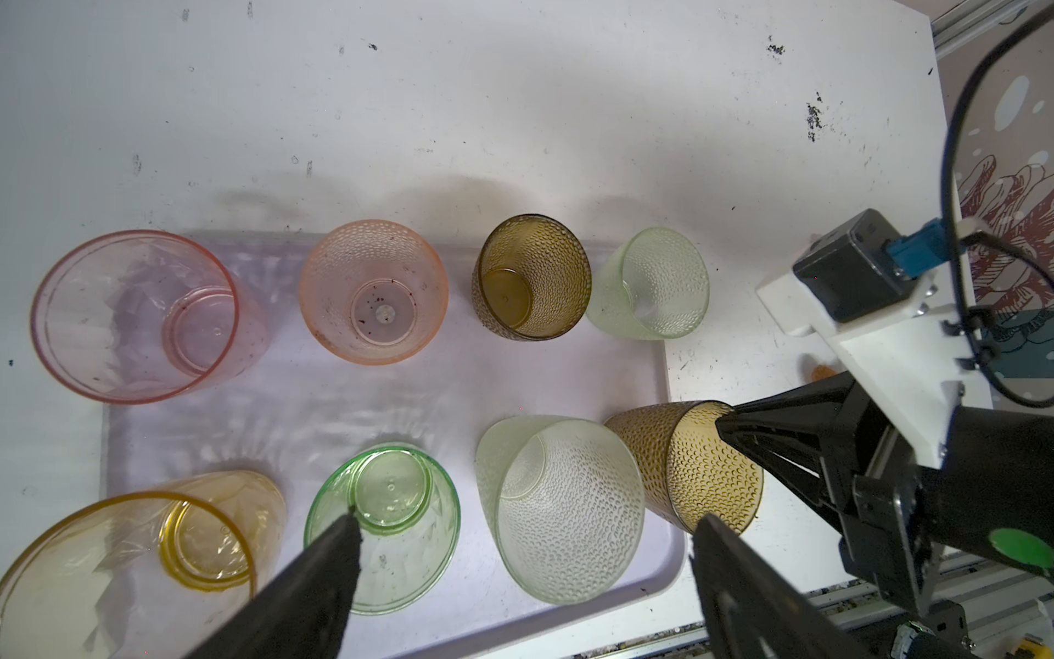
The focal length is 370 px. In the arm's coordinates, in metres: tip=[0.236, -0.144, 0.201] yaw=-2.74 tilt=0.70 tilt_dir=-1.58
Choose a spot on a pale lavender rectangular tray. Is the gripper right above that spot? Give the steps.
Pale lavender rectangular tray: at (287, 422)
Where the gripper would land: (437, 438)
Offset right in the picture ≈ -0.097 m
Offset up in the picture ≈ 0.013 m
Picture right, in the arm's axes = (cos(yaw), sin(yaw)) = (cos(-2.74), sin(-2.74)) = (-0.920, -0.391)
Picture up, in the arm's axes = (-sin(yaw), cos(yaw)) = (0.391, -0.920)
Move = offset right * picture right + offset up * picture up = -0.097 * (-0.920, -0.391) + 0.013 * (0.391, -0.920) = (0.094, 0.026) m
Goal = tip + move = (0.236, -0.144) + (0.094, 0.026) = (0.330, -0.118) m
Distance to move = sqrt(0.094^2 + 0.026^2) = 0.098 m
Lined up (within 0.02 m)? 0.098 >= 0.02, so no
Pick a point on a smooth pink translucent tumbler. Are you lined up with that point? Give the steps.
Smooth pink translucent tumbler: at (148, 325)
Where the gripper would land: (437, 438)
Offset right in the picture ≈ -0.170 m
Offset up in the picture ≈ 0.068 m
Picture right, in the arm's axes = (cos(yaw), sin(yaw)) = (cos(-2.74), sin(-2.74)) = (-0.920, -0.391)
Picture up, in the arm's axes = (-sin(yaw), cos(yaw)) = (0.391, -0.920)
Move = offset right * picture right + offset up * picture up = -0.170 * (-0.920, -0.391) + 0.068 * (0.391, -0.920) = (0.183, 0.004) m
Goal = tip + move = (0.236, -0.144) + (0.183, 0.004) = (0.419, -0.140) m
Distance to move = sqrt(0.183^2 + 0.004^2) = 0.183 m
Lined up (within 0.02 m)? 0.183 >= 0.02, so no
